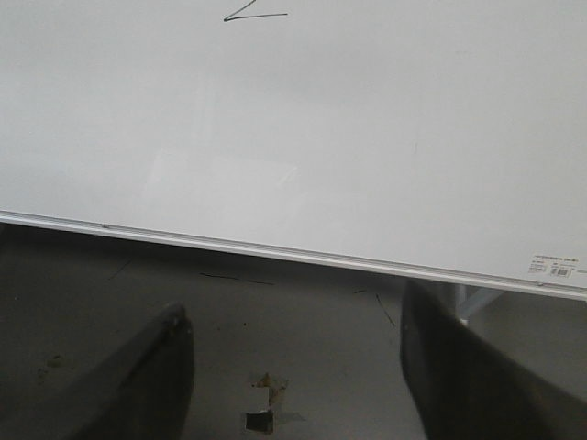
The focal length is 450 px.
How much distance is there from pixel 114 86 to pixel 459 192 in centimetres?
36.9

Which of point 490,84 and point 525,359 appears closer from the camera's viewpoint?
point 490,84

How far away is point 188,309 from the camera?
1213 mm

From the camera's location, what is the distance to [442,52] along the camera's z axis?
0.403 m

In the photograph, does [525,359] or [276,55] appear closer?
[276,55]

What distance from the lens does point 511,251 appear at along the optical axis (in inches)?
19.69

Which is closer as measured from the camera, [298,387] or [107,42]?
[107,42]

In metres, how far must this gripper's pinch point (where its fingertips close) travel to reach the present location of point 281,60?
0.351

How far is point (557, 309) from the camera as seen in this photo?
1.204 metres

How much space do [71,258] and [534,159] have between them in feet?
3.979

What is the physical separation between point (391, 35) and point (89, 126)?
1.052ft

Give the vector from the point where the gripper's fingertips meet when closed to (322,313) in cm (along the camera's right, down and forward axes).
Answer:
(8.1, 24.7, 109.1)

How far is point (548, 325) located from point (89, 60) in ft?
4.017

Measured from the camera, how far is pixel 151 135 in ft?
1.577

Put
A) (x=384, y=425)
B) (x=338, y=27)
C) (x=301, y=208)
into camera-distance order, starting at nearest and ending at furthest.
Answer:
(x=338, y=27), (x=301, y=208), (x=384, y=425)

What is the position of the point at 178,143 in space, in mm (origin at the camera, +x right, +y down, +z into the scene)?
(-120, -70, 481)

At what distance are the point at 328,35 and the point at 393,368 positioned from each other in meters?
0.952

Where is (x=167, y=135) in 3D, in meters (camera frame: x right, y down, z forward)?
(-0.130, -0.079, 0.478)

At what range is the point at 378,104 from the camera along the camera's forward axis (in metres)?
0.432

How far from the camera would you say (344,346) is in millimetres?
1171

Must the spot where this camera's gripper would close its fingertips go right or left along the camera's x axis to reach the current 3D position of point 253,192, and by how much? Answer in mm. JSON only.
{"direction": "left", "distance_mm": 44}

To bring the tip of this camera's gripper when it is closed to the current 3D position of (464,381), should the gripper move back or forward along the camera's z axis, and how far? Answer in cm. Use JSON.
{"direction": "back", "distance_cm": 3.7}

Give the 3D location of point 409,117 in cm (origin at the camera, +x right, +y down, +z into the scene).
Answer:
(11.4, -8.8, 43.6)

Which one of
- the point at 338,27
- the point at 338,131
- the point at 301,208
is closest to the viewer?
the point at 338,27

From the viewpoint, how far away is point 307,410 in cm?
109.9

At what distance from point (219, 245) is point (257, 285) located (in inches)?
28.17

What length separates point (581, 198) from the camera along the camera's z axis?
458 mm
